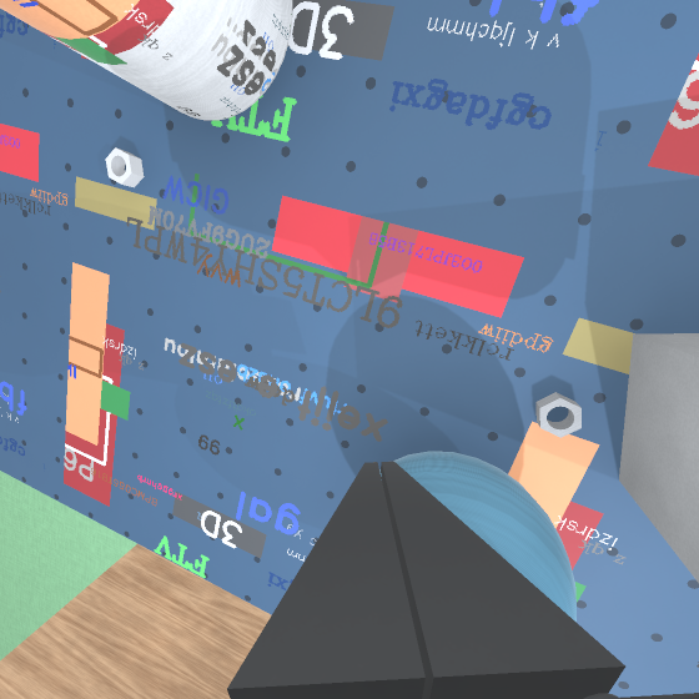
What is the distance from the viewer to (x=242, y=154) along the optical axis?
14.6 centimetres

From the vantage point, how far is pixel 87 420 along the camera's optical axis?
20.3cm

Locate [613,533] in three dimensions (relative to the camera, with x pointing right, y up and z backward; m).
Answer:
(0.099, -0.069, -0.135)

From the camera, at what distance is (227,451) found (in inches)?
7.05

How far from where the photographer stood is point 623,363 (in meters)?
0.123

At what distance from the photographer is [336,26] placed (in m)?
0.127

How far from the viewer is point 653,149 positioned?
0.358ft

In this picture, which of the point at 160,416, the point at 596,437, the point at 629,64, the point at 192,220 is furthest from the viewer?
the point at 160,416

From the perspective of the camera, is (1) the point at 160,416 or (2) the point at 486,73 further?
(1) the point at 160,416

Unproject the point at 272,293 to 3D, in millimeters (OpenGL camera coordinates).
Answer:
(-33, 24, -155)

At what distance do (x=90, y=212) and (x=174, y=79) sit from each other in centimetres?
9.5

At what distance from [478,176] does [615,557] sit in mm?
150

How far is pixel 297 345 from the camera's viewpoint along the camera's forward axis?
0.513ft

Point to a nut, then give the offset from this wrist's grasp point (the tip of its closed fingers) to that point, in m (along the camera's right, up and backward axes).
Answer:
(563, 425), offset (0.069, 0.005, -0.030)

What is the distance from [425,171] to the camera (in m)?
0.128

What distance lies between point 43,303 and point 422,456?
212 millimetres

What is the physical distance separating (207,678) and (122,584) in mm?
185

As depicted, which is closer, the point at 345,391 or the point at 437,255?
the point at 437,255
